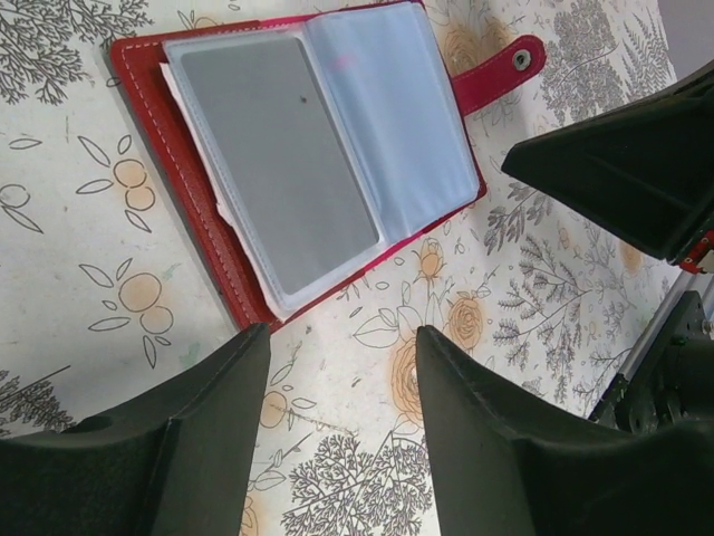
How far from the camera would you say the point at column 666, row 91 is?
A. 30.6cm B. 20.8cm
B.
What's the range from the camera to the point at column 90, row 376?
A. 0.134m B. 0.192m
A.
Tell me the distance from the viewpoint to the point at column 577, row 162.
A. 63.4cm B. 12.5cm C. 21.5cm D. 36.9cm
C.
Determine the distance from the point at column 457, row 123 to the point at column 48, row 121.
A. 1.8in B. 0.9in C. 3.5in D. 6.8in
D.
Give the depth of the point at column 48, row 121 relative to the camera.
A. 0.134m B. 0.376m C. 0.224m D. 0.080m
A.
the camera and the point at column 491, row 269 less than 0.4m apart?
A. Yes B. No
A.
